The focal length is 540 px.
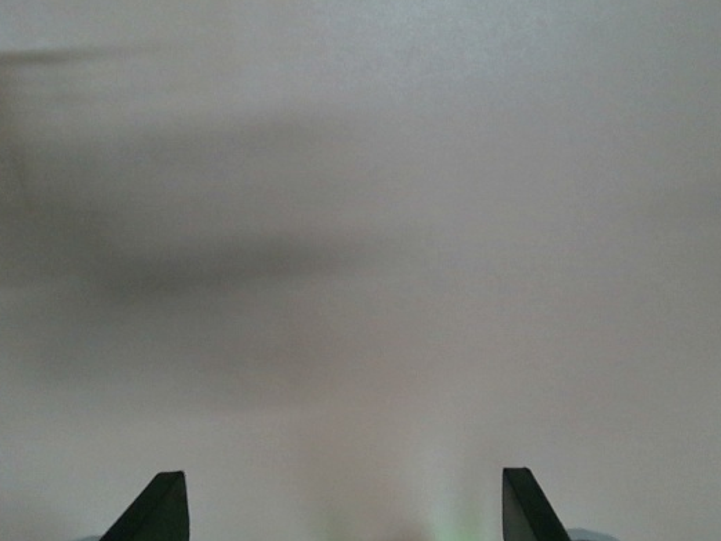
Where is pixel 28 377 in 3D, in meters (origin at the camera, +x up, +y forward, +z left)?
(-0.119, 0.597, 0.366)

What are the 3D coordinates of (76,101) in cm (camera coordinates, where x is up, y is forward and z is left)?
(15.4, 49.6, 25.8)

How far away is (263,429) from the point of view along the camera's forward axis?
0.625 m

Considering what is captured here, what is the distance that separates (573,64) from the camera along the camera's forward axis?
48.4 centimetres

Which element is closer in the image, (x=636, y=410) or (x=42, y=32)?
(x=42, y=32)

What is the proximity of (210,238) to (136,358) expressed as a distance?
16.7 centimetres

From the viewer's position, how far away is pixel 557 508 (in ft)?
2.204

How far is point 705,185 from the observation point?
524mm

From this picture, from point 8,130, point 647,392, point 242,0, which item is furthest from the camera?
point 647,392

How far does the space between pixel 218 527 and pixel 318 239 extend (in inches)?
16.09

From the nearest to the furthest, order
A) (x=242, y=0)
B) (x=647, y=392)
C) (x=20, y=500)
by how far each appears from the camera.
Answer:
(x=242, y=0), (x=647, y=392), (x=20, y=500)

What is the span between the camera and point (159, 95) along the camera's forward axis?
49.4cm

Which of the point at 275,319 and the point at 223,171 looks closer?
the point at 223,171

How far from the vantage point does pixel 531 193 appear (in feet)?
1.728

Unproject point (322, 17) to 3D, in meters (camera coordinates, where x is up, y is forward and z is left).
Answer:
(0.222, 0.472, 0.033)

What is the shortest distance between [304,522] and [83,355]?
0.336 meters

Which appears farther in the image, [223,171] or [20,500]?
[20,500]

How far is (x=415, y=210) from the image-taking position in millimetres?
533

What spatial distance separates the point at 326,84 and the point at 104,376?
0.396 meters

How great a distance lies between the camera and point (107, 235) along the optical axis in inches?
21.28

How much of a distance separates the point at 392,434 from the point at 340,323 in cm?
15.8

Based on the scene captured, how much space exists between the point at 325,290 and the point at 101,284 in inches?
9.07

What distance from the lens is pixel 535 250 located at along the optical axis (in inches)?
21.56
